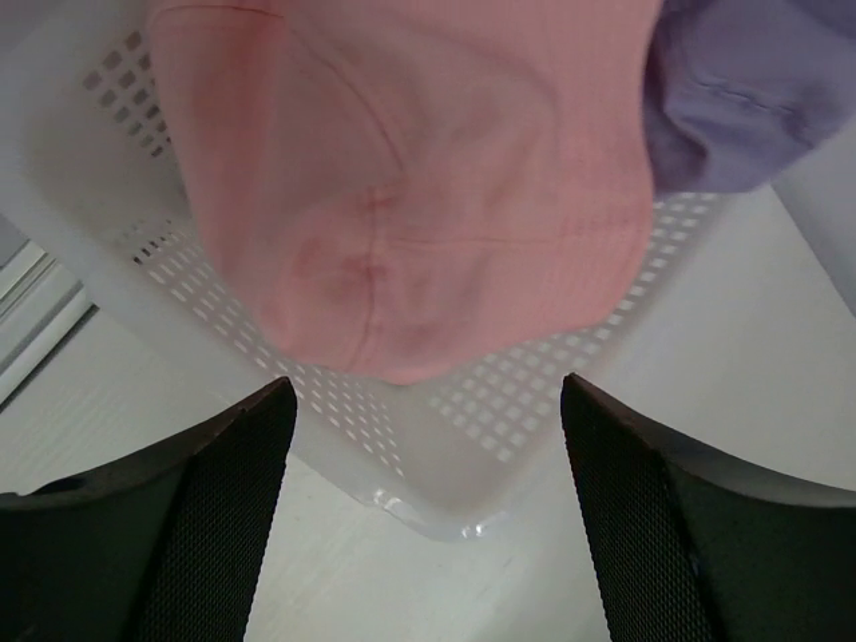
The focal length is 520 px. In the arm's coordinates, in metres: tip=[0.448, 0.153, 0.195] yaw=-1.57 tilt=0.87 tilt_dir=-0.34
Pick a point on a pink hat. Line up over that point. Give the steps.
Pink hat: at (417, 174)
Going straight down, the gripper lands at: (361, 354)
Offset right in the image: about 0.013 m
Offset up in the image: about 0.069 m
Image right, in the arm's axes = (cos(yaw), sin(yaw)) = (cos(-1.57), sin(-1.57)) = (0.001, -1.000)
Image up, in the arm's axes = (-sin(yaw), cos(yaw)) = (1.000, 0.001)
Move = offset right * image right + offset up * image up = 0.013 * (0.001, -1.000) + 0.069 * (1.000, 0.001) = (0.069, -0.013) m
Target = tip + move = (0.448, 0.153) + (0.069, -0.013) = (0.517, 0.140) m
Length of the move = sqrt(0.069^2 + (-0.013)^2) = 0.070 m
Lined up to begin with (within 0.02 m)? 0.070 >= 0.02, so no
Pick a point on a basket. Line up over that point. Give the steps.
Basket: at (444, 454)
Going straight down, the gripper lands at: (361, 354)
Offset right in the image: about 0.052 m
Offset up in the image: about -0.060 m
Image right, in the arm's axes = (cos(yaw), sin(yaw)) = (cos(-1.57), sin(-1.57)) = (0.001, -1.000)
Image up, in the arm's axes = (-sin(yaw), cos(yaw)) = (1.000, 0.001)
Move = offset right * image right + offset up * image up = 0.052 * (0.001, -1.000) + (-0.060) * (1.000, 0.001) = (-0.060, -0.052) m
Target = tip + move = (0.448, 0.153) + (-0.060, -0.052) = (0.388, 0.101) m
Length of the move = sqrt((-0.060)^2 + (-0.052)^2) = 0.079 m
Lined up to begin with (within 0.02 m)? 0.079 >= 0.02, so no
